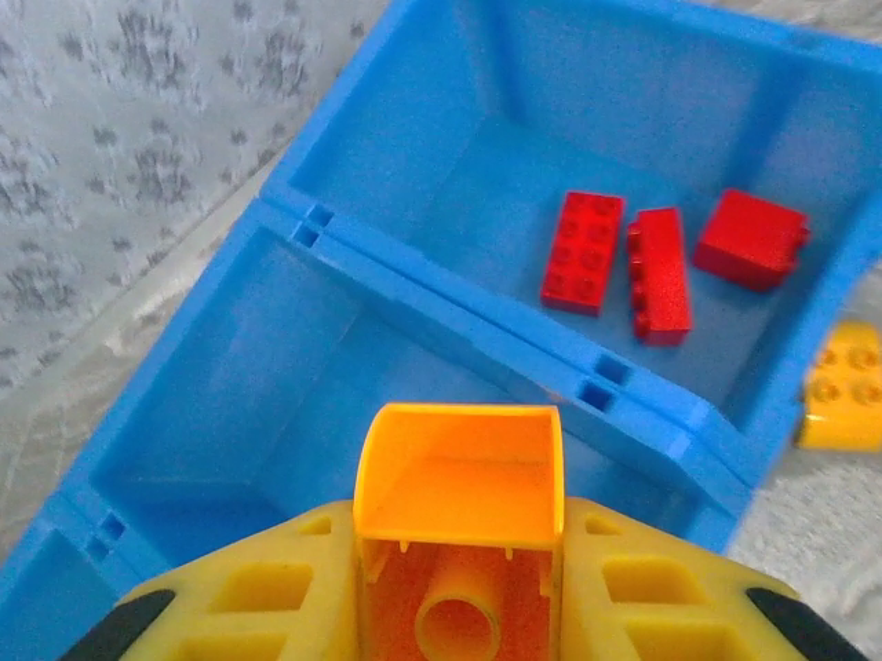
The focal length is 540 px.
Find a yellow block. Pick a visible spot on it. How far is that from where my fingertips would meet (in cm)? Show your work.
Where the fingertips would meet: at (455, 534), depth ≈ 9.3 cm
Yellow block: at (844, 384), depth ≈ 24.2 cm
Forward = object depth - fingertip depth = 24.2 - 9.3 = 14.9 cm
Right of the fingertips ≈ 17.8 cm
Down from the fingertips ≈ -1.1 cm
Total distance = sqrt(forward^2 + right^2 + down^2) = sqrt(14.9^2 + 17.8^2 + (-1.1)^2) = 23.2 cm
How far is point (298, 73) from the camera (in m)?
0.384
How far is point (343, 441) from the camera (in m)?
0.316
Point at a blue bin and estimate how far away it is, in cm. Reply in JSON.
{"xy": [476, 109], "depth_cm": 33.6}
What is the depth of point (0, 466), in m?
0.386
